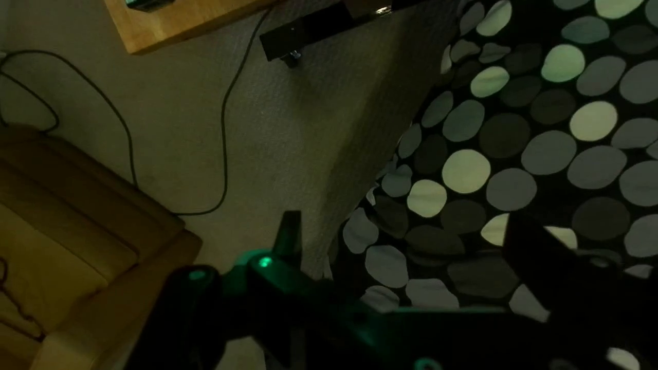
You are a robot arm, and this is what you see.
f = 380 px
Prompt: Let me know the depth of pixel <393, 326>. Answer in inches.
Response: 3.1 inches

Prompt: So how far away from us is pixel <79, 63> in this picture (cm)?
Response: 125.8 centimetres

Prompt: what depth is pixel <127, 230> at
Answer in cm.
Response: 113.3 centimetres

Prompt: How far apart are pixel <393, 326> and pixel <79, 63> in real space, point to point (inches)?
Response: 59.8 inches

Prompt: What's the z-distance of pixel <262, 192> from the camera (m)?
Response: 1.301 metres

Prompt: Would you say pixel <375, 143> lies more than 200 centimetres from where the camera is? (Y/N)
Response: N

